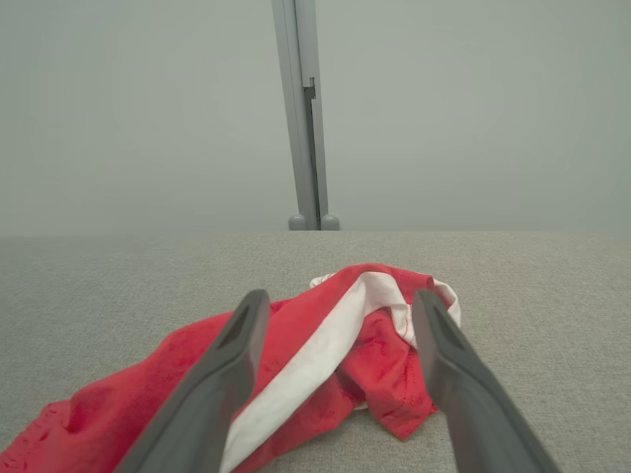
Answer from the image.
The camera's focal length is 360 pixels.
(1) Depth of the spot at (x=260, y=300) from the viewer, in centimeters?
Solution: ~9.9 cm
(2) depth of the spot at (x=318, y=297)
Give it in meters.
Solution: ~0.199 m
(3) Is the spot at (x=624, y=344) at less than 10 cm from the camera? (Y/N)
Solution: N
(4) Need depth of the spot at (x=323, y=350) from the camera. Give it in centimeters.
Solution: ~17.8 cm
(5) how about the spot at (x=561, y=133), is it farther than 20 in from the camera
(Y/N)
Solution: Y
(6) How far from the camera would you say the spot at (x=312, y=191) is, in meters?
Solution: ~0.764 m
